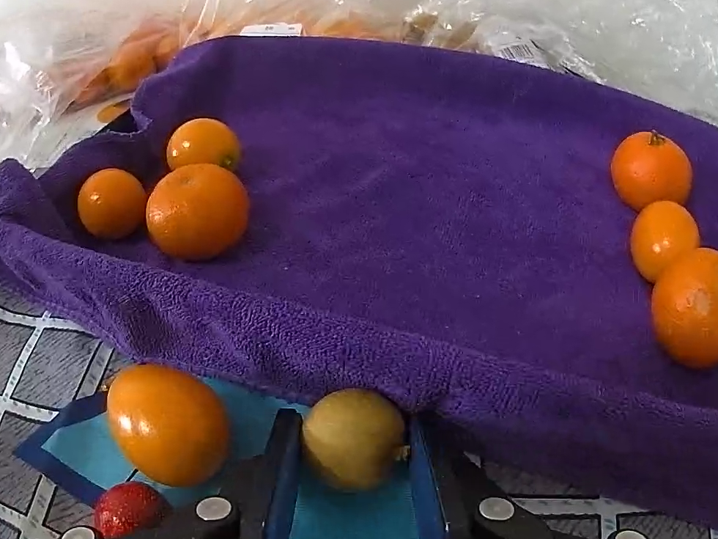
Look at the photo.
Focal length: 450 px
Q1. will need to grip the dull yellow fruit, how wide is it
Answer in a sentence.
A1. Edge to edge, the dull yellow fruit spans 2.4 centimetres.

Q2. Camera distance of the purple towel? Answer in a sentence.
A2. In this image, the depth of the purple towel is roughly 16.7 centimetres.

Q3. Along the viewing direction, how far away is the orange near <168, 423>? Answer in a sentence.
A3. The camera is separated from the orange near <168, 423> by 10.4 centimetres.

